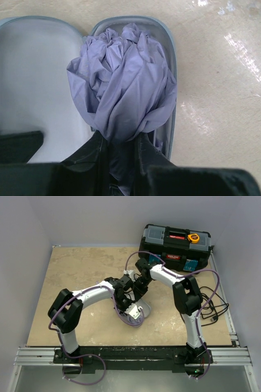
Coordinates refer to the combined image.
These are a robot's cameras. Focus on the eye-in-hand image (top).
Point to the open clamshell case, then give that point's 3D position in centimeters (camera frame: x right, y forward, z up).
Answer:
(31, 73), at (-10.2, 18.6, 2.6)

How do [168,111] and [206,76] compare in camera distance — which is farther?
[206,76]

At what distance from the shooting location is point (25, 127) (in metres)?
0.20

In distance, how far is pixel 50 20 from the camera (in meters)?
0.17

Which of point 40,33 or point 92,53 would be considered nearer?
point 92,53

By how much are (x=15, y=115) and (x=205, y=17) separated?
22.0cm

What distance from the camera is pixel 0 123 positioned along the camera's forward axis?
20.6cm

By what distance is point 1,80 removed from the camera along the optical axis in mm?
192

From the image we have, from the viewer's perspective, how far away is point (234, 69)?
16.5cm

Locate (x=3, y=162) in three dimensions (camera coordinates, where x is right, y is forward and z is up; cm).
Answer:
(-9.9, 14.0, -5.1)

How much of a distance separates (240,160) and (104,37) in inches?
7.37

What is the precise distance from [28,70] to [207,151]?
207mm

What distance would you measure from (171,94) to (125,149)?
51 mm

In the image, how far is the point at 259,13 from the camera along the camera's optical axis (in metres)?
0.15

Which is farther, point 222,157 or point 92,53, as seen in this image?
point 222,157

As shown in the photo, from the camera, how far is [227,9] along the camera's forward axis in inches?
6.01

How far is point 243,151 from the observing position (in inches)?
7.31

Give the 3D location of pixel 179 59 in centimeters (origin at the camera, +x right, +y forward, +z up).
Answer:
(4.6, 16.8, 3.6)
